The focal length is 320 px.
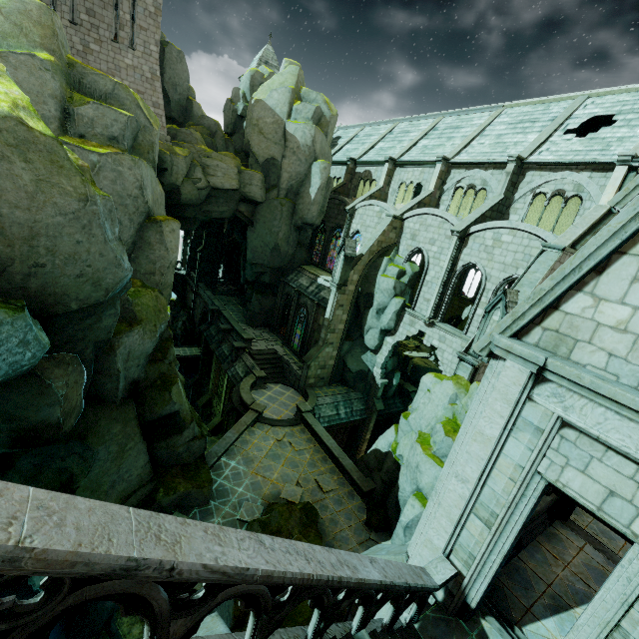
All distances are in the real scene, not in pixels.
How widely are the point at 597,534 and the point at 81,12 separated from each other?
37032mm

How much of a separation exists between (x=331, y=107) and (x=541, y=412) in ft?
105

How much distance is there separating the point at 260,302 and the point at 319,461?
18.4m

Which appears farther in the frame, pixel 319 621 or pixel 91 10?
pixel 91 10

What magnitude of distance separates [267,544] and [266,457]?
58.3 feet

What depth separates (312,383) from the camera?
2666 centimetres

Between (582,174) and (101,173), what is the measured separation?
82.7ft

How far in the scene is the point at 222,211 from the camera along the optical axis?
1096 inches

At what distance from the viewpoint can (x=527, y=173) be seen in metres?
21.0

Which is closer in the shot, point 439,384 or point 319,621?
point 319,621

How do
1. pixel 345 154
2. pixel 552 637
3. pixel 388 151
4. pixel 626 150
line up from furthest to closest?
pixel 345 154 > pixel 388 151 > pixel 626 150 > pixel 552 637

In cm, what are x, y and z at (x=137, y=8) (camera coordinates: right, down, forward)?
(-1213, -2070, 2127)

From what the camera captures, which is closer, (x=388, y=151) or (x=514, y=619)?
(x=514, y=619)

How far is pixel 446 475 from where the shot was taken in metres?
6.25

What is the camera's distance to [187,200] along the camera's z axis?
24234 millimetres

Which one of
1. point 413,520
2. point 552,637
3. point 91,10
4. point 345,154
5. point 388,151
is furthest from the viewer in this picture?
point 345,154

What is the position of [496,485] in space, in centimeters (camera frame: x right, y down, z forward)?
(303, 284, 546)

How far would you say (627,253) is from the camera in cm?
433

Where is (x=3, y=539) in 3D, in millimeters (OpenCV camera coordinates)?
(-1322, 921, 1337)

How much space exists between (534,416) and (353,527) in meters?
14.4

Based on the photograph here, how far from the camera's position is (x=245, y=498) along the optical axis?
16109mm

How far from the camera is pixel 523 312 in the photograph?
5160mm

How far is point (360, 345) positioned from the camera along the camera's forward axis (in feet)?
89.1
